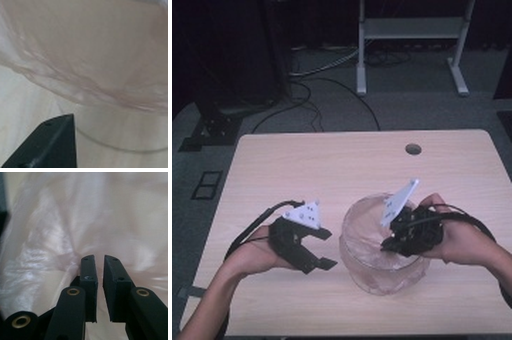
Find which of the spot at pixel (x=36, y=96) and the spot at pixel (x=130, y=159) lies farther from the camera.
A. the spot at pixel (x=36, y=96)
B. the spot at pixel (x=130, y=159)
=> A
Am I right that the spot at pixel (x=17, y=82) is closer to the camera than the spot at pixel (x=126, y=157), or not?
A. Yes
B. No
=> B
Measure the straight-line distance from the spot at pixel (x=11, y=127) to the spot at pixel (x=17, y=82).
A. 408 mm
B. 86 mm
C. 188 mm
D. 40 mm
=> D
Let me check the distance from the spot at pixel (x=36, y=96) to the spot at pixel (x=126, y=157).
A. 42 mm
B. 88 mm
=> B
